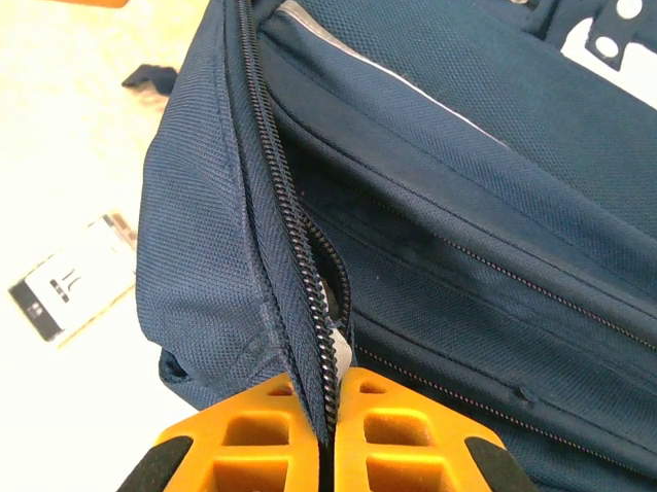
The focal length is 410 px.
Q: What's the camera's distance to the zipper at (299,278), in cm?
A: Depth: 7.6 cm.
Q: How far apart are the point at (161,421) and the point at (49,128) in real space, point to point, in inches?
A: Looks like 9.4 in.
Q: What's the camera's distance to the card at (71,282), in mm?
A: 279 mm or so.
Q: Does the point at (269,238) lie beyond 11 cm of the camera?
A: No.
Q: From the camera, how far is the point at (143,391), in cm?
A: It's roughly 27.7 cm from the lens.
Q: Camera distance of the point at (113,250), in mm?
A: I'd say 285 mm.
